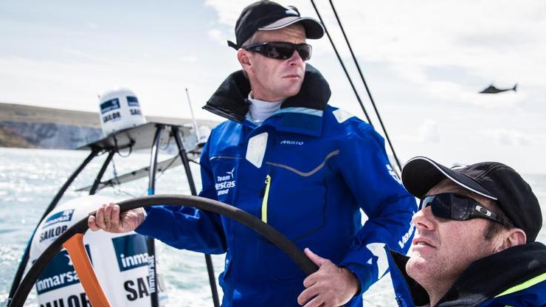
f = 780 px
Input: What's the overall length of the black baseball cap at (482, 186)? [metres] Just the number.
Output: 0.27
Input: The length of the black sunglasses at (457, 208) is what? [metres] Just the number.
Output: 0.17
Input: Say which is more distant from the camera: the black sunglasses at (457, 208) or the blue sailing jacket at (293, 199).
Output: blue sailing jacket
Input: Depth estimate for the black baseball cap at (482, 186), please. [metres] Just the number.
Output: 1.48
